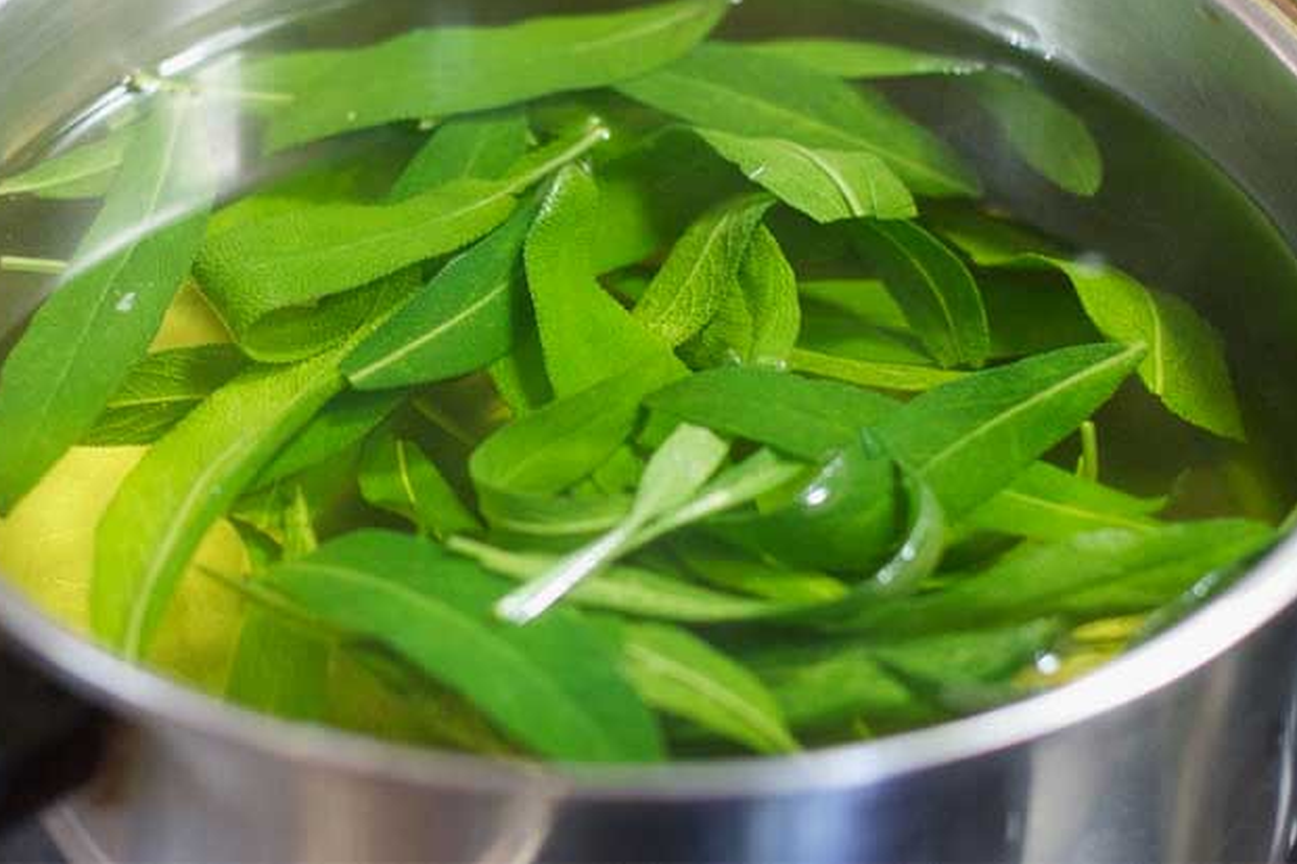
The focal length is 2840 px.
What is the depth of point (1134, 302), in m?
0.374
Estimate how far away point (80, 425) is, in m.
0.346
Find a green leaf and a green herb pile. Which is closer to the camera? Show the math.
Green leaf: pixel (473, 67), depth ≈ 40.2 cm
Green herb pile: pixel (609, 385), depth ≈ 34.3 cm
Compare the depths: 34.3 < 40.2
Closer to the camera: green herb pile
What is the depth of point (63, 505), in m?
0.342
